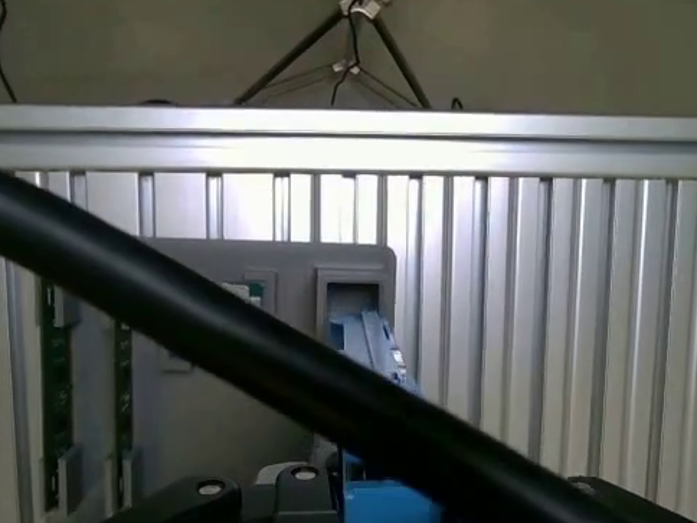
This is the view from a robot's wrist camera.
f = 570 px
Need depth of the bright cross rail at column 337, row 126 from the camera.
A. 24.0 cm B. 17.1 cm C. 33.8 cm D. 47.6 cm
C.
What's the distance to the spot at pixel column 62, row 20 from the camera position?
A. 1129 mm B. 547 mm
A.
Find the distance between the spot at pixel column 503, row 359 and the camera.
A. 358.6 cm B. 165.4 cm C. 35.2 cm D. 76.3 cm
C.
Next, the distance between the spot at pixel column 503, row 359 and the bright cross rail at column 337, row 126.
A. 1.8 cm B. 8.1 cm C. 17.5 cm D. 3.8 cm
C.
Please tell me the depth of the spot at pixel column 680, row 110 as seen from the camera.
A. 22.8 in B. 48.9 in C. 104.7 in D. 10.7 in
B.
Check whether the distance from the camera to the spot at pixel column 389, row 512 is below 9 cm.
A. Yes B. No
B.
